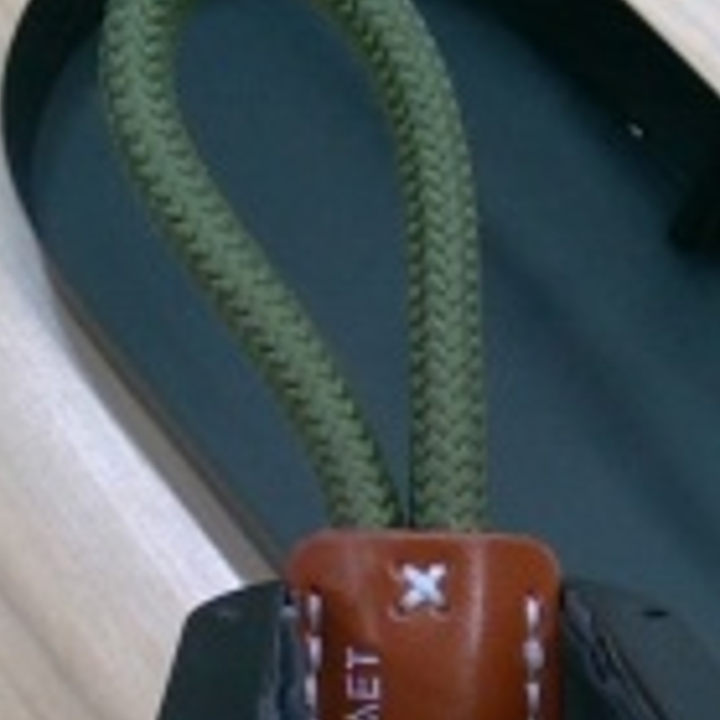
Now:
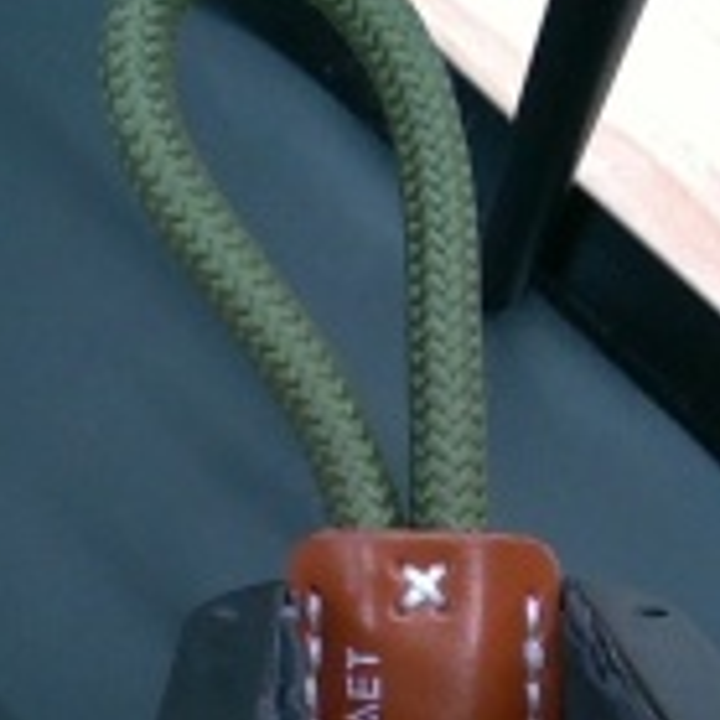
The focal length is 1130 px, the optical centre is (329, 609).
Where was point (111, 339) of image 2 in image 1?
[401, 243]
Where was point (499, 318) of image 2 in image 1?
[693, 257]
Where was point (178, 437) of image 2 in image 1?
hidden
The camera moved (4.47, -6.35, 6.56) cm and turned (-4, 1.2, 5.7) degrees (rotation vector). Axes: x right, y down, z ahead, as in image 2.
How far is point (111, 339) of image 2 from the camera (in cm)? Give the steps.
Match in image 1: (401, 243)
Lens distortion: small
Without the rotation = (401, 243) rotated by (4, -1.2, -5.7) degrees = (337, 150)
Disparity in x = 337 - 111 = 226 px
Pixels from centre = 337 - 329 = 8 px
Depth = (focal length × move right - pixels from centre × move ahead) / disparity = (1130 × 4.47 - 8 × 6.56) / 226 = (5051.1 - 52.48) / 226 = 4998.62 / 226 = 22.1 cm
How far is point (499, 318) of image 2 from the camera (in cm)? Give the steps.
Match in image 1: (693, 257)
Lens distortion: small
Without the rotation = (693, 257) rotated by (4, -1.2, -5.7) degrees = (635, 137)
Disparity in y = 137 - 318 = -181 px
Pixels from centre = 137 - 609 = -472 px
Depth = (focal length × move down - pixels from centre × move ahead) / disparity = (1130 × (-6.35) - (-472) × 6.56) / (-181) = (-7175.5 - (-3096.32)) / (-181) = -4079.18 / (-181) = 22.5 cm
